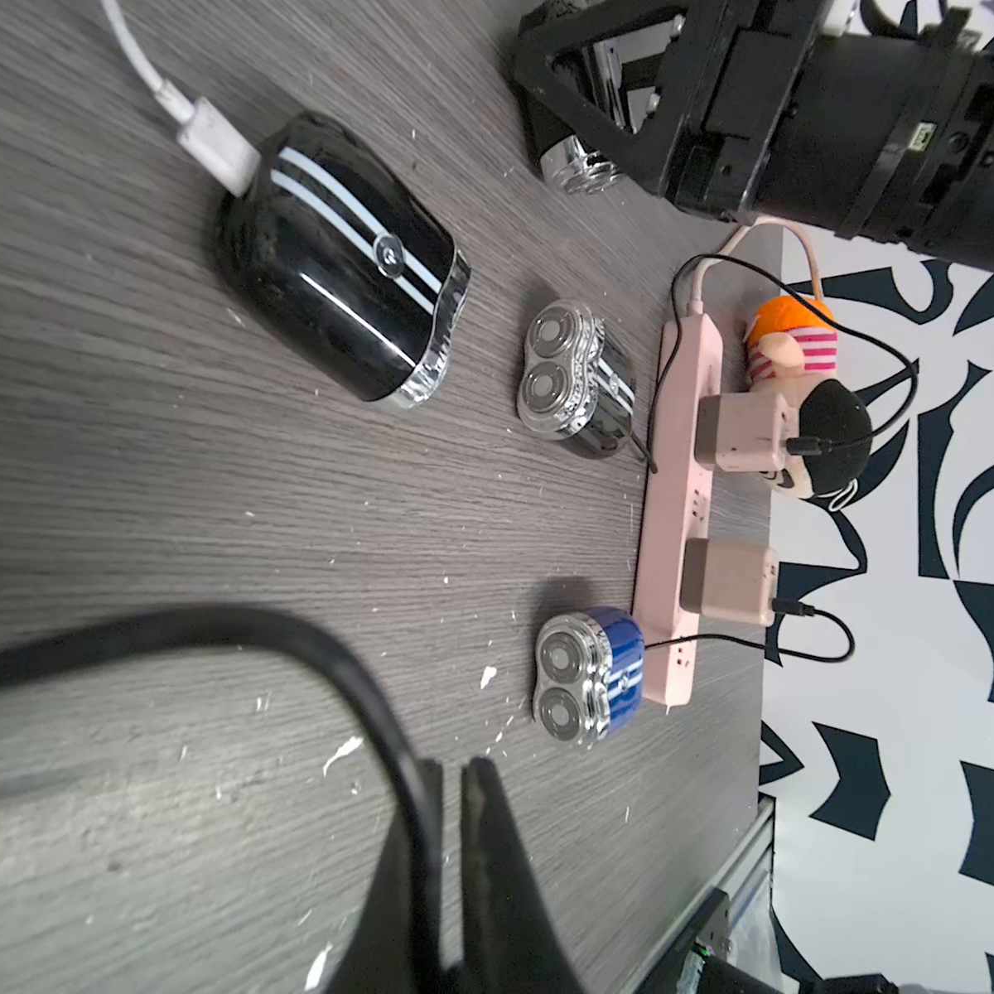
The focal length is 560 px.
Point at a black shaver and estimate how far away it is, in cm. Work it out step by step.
Position in the image: (341, 260)
Endpoints: (256, 174), (446, 365)
Size in pixels = √((446 - 256)² + (365 - 174)²) = 269 px
Real size ≈ 6.4 cm
Distance = focal length × real size / size in pixels = 560 × 6.4 / 269 = 13.3 cm
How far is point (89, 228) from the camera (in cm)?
12.1
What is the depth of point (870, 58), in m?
0.17
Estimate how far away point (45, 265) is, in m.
0.12
